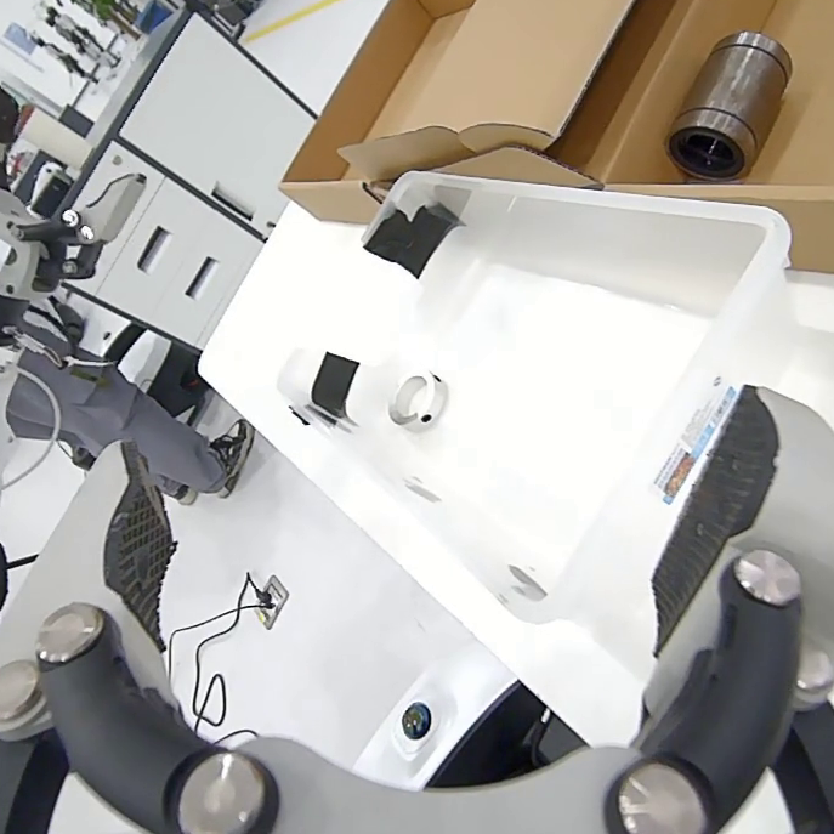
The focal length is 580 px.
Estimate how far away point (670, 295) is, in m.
0.359
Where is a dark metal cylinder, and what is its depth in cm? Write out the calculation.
Position in the image: (727, 114)
Opposite edges: (690, 87), (771, 127)
Apparent span = √((771 - 690)² + (127 - 87)²) = 90 px
Actual span ≈ 5.5 cm
Distance = focal length × actual span / apparent span = 580 × 5.5 / 90 = 35.4 cm
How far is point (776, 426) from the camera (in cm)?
8.9
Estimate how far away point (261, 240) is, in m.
1.630
